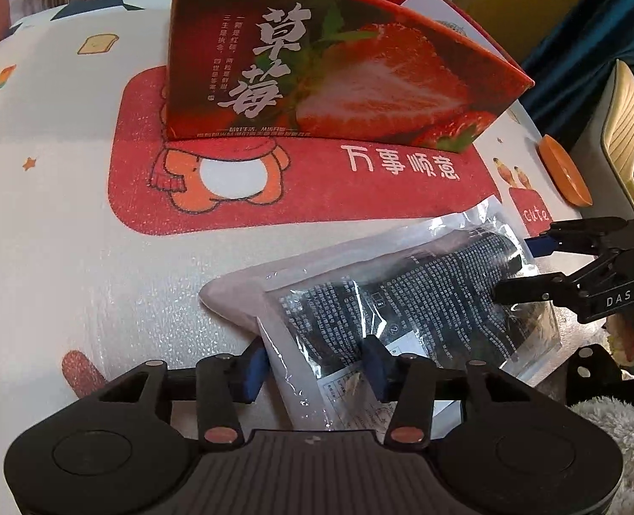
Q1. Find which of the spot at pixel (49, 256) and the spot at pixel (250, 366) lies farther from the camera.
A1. the spot at pixel (49, 256)

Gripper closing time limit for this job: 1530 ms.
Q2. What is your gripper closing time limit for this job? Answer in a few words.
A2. 1530 ms

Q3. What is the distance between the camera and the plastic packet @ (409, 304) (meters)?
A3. 0.183 m

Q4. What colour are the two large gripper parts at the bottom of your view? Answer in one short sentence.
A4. They are black.

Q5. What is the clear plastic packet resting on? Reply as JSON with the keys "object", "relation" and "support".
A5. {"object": "plastic packet", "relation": "on", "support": "table"}

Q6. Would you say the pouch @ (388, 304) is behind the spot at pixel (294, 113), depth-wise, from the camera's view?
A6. no

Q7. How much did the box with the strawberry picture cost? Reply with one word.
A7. Unknown

